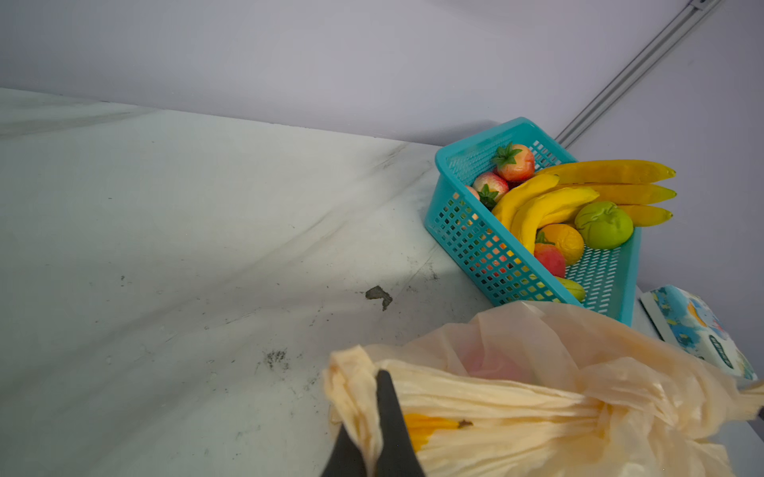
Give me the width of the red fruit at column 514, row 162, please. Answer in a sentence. A gripper closing on the red fruit at column 514, row 162 needs an opening of about 64 mm.
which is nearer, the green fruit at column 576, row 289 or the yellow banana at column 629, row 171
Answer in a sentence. Out of the green fruit at column 576, row 289 and the yellow banana at column 629, row 171, closest to the camera is the green fruit.
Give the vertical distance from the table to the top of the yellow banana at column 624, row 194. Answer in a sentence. The top of the yellow banana at column 624, row 194 is 159 mm above the table.
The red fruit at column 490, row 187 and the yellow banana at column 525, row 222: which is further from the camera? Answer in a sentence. For the red fruit at column 490, row 187 versus the yellow banana at column 525, row 222, the deeper object is the red fruit.
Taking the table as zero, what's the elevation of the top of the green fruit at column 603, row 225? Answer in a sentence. The top of the green fruit at column 603, row 225 is 118 mm above the table.
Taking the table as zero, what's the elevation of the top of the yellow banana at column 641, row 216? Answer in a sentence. The top of the yellow banana at column 641, row 216 is 144 mm above the table.
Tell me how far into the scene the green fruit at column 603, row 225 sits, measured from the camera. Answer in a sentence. The camera sees the green fruit at column 603, row 225 at a depth of 394 mm.
